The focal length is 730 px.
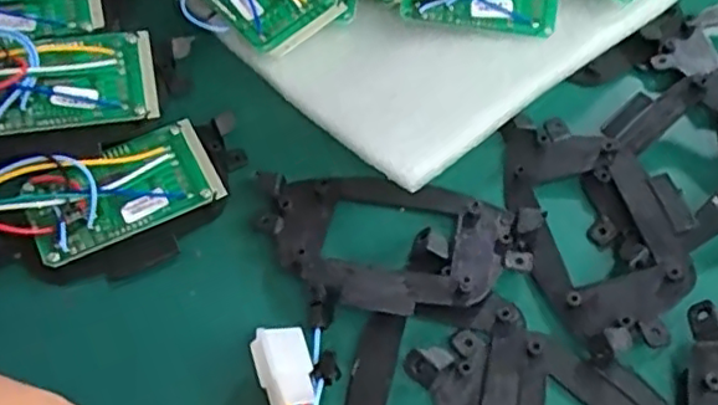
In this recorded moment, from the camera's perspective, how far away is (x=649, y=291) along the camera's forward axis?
293 millimetres

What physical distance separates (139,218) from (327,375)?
0.365 ft

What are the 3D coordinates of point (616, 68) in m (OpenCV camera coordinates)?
(0.132, -0.068, 0.376)

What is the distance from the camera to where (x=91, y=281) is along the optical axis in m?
0.313

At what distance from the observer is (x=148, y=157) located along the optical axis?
0.338 meters

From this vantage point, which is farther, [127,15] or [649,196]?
[127,15]

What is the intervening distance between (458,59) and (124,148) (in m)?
0.163

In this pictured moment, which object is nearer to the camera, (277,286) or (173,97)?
(277,286)

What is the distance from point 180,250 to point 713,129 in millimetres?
260

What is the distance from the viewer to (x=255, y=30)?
0.366 m

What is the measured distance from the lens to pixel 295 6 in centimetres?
37.2

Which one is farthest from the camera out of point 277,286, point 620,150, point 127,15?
point 127,15

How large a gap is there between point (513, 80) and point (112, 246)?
194 millimetres

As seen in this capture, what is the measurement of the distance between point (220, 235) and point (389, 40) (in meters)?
0.131

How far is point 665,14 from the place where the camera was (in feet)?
1.262

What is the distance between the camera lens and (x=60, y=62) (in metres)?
0.353

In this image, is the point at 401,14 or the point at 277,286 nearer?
the point at 277,286

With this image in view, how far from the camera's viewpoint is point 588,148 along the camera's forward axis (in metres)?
0.337

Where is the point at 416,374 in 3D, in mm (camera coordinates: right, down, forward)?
(22, 65, 279)

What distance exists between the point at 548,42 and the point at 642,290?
0.421 ft

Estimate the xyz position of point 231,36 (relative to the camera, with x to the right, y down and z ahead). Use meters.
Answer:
(-0.064, -0.084, 0.369)

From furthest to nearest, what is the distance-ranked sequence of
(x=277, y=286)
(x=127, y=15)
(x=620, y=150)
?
(x=127, y=15) > (x=620, y=150) > (x=277, y=286)

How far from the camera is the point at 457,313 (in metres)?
0.296
